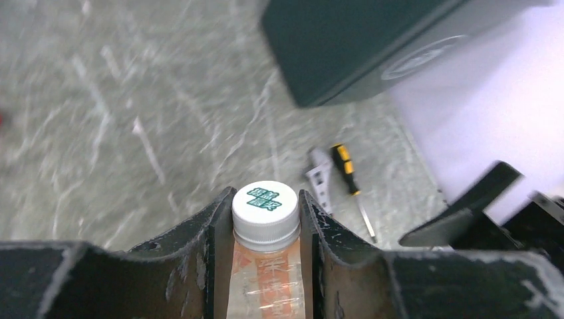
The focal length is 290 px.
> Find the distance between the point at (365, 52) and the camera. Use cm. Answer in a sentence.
The camera depth at the point at (365, 52) is 40.2 cm.
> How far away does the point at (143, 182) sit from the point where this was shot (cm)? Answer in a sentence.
The depth of the point at (143, 182) is 37.0 cm.
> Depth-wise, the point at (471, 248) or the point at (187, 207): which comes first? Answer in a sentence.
Weighing the point at (471, 248) against the point at (187, 207) for camera distance, the nearer is the point at (471, 248).
